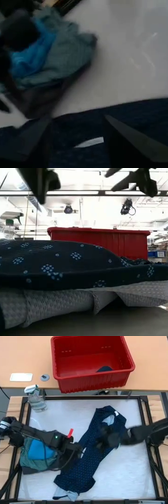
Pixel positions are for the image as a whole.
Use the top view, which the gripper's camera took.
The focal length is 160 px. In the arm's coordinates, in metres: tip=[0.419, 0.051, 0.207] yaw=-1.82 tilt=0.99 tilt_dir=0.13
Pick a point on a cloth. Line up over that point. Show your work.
Cloth: pixel (162, 116)
Going straight down, the gripper lands at: (131, 160)
Gap right in the image: about 0.065 m
Gap up in the image: about 0.066 m
Image right, in the arm's axes = (cos(yaw), sin(yaw)) = (cos(-1.82), sin(-1.82)) = (-0.247, -0.969)
Image up, in the arm's axes = (-sin(yaw), cos(yaw)) = (0.969, -0.247)
Move = gap right * image right + gap up * image up = 0.065 * (-0.247, -0.969) + 0.066 * (0.969, -0.247) = (0.048, -0.079) m
New position = tip + move = (0.419, 0.051) + (0.048, -0.079) = (0.467, -0.028) m
Distance to move = sqrt(0.048^2 + (-0.079)^2) = 0.092 m
Lined up before moving (within 0.02 m)? 0.092 >= 0.02, so no
